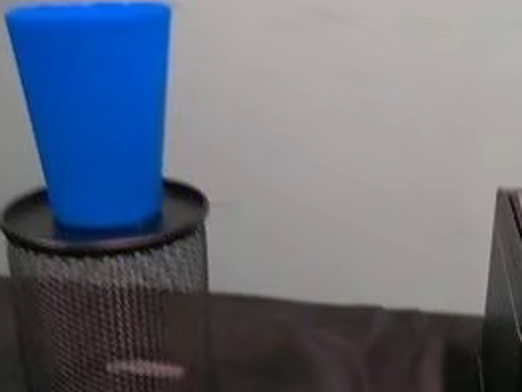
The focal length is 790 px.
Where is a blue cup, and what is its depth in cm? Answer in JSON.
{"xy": [88, 58], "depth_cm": 27.4}
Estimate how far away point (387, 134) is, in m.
0.728
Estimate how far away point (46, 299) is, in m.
0.294
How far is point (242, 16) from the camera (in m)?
0.713
